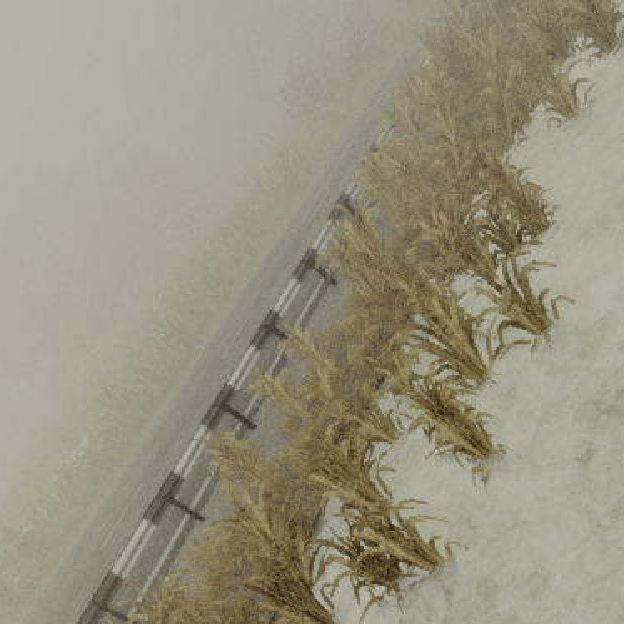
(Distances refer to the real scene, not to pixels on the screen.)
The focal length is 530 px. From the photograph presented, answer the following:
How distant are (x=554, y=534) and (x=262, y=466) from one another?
4083 mm

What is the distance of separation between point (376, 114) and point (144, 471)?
16.0 metres

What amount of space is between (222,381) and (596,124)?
9.43 m

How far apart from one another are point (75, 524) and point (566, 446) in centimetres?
1614

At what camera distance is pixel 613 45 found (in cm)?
1028

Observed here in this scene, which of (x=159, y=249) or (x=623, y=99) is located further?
(x=159, y=249)

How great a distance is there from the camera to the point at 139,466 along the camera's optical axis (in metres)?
14.1

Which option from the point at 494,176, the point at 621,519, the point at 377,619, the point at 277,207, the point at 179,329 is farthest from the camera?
the point at 277,207

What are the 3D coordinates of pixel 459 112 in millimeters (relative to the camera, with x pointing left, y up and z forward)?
(-2789, 3699, 10919)

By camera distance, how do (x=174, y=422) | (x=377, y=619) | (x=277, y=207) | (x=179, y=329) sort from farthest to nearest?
(x=277, y=207)
(x=179, y=329)
(x=174, y=422)
(x=377, y=619)

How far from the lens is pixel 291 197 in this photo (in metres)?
26.3

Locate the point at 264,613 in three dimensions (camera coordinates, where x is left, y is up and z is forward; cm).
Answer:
(61, -382, 627)

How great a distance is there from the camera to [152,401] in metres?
19.7

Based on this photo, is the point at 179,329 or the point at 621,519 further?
the point at 179,329

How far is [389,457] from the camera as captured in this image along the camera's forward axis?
24.3ft

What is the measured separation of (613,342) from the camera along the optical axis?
6138 mm

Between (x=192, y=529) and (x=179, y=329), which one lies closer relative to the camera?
(x=192, y=529)

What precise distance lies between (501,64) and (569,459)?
11063 mm

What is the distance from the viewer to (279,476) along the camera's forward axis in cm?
756
